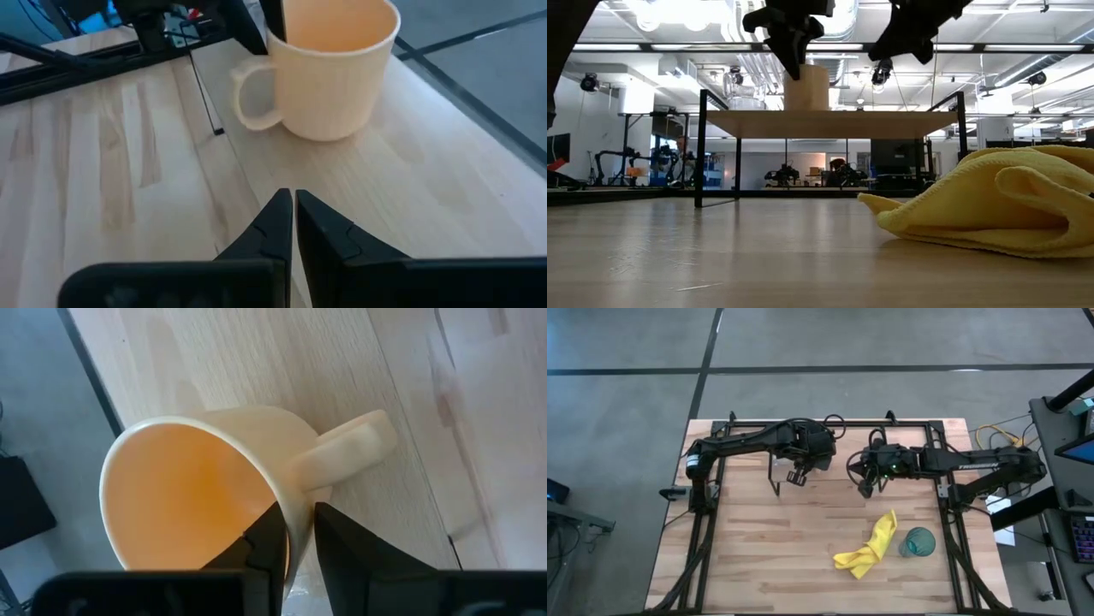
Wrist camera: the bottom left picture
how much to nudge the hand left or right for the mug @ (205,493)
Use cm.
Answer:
5.0 cm left.
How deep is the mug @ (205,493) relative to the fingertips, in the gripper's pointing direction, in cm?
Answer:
4.6 cm.
